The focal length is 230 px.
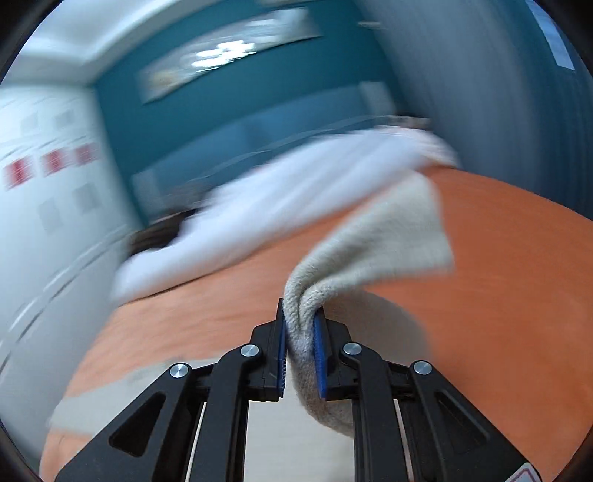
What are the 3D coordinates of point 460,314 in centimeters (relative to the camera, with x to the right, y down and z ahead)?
(24.2, 9.6, 27.2)

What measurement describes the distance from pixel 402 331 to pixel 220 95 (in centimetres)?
186.1

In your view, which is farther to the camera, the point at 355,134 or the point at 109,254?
the point at 109,254

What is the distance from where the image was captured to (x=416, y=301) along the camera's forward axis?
0.335 m

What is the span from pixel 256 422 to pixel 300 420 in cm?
6.2

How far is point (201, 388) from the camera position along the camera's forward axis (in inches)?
2.68

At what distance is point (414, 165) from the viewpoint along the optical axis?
33.82 inches

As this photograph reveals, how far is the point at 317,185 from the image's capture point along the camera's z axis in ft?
2.714

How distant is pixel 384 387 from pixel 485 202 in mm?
677

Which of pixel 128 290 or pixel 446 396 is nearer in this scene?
pixel 446 396

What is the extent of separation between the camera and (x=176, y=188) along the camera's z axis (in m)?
1.298

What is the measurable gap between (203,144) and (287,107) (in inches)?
25.92

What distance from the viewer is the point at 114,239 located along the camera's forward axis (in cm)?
145.0

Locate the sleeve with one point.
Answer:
(378, 237)

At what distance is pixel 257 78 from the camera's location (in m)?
1.352

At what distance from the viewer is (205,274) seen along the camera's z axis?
29.52 inches

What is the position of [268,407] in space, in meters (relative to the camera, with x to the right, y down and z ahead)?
(-0.041, 0.213, 0.258)

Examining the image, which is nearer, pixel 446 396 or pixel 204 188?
pixel 446 396
